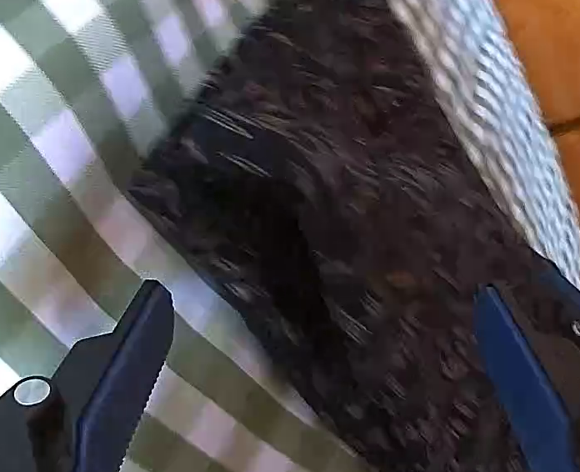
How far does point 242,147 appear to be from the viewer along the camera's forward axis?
16.3cm

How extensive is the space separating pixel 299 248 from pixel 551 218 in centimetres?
47.2

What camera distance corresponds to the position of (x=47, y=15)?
132 millimetres

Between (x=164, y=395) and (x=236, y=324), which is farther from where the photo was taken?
(x=236, y=324)

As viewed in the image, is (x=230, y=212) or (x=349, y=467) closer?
(x=230, y=212)

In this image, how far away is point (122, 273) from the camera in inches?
5.75

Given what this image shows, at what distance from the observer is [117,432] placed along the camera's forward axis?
3.28 inches

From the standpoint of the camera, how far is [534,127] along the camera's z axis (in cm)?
55.3

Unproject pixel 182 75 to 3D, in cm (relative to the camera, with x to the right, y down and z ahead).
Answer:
(-3.8, -5.5, 17.2)

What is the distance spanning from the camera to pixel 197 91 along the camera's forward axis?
0.176m

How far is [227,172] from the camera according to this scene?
16.1cm

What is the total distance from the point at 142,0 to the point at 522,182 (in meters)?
0.421

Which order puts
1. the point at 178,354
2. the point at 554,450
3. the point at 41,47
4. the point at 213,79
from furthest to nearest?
the point at 213,79
the point at 178,354
the point at 41,47
the point at 554,450

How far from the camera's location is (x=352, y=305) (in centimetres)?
18.5

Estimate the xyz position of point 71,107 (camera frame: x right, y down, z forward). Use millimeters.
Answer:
(-64, -35, 137)

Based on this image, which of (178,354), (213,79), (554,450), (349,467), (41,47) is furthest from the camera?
(349,467)

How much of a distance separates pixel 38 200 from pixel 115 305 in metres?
0.037

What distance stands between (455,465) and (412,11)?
11.96 inches

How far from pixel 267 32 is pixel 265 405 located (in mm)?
146

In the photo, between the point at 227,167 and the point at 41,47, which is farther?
the point at 227,167

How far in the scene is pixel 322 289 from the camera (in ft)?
0.597

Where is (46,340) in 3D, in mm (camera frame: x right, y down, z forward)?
(-65, 29, 125)
